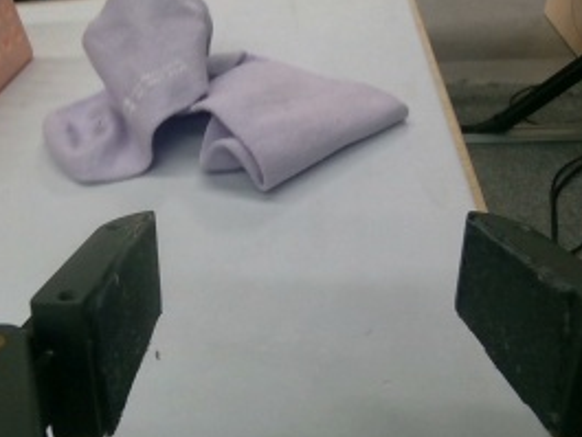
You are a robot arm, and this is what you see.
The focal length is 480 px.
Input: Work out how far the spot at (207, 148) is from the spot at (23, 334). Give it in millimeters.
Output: Around 147 mm, point to point.
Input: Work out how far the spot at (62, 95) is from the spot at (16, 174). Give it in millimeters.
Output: Around 79 mm, point to point.
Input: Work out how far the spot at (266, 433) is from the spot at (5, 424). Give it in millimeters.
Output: Around 90 mm, point to point.
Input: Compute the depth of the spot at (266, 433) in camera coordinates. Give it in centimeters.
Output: The depth is 13.0 cm.
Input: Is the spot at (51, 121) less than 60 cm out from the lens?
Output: yes
